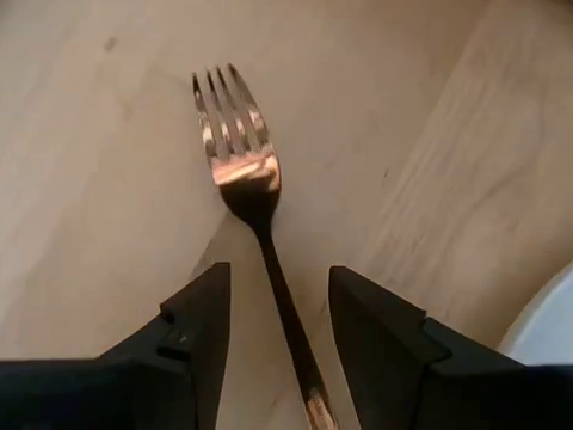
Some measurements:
<question>I'd like the distance from the camera to the surface at (363, 43).</question>
<answer>14.9 cm</answer>
<question>The surface at (337, 42) is how far from the camera?</question>
<answer>14.8 cm</answer>
<question>What's the as-the-crow-flies distance from the surface at (396, 118) to the surface at (547, 301)?</question>
<answer>7.8 cm</answer>
<question>Taking 7 cm as the threshold, is the surface at (396, 118) beyond it from the camera?</question>
<answer>yes</answer>
<question>Find the depth of the surface at (210, 225).</question>
<answer>13.6 cm</answer>
<question>For this image, determine the depth of the surface at (251, 410).</question>
<answer>13.0 cm</answer>
